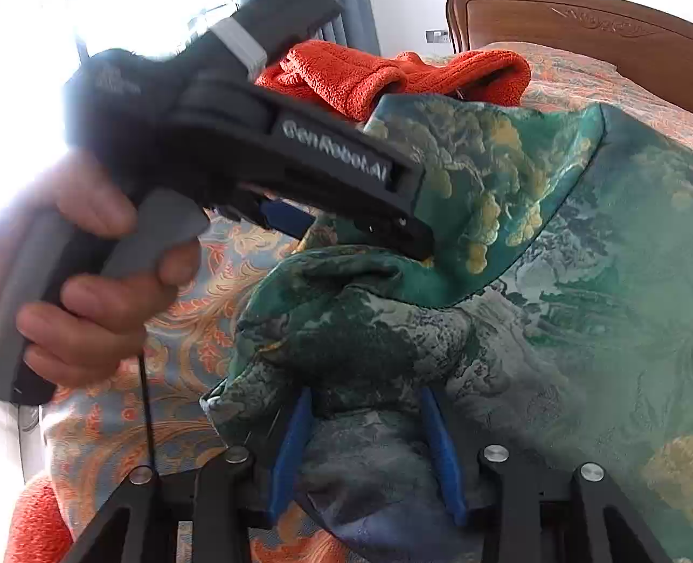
| measured depth of the spot at 331,168 | 10 cm. |
| distance from the crumpled orange fleece garment seen at 398,71 to the spot at 528,44 | 152 cm. |
| the crumpled orange fleece garment seen at 398,71 depth (from camera) | 48 cm. |
| the spot at 555,69 vs the spot at 457,74 closest | The spot at 457,74. |
| the spot at 290,76 depth from viewpoint | 55 cm. |
| closer to camera (the spot at 528,44 vs the spot at 406,20) | The spot at 528,44. |
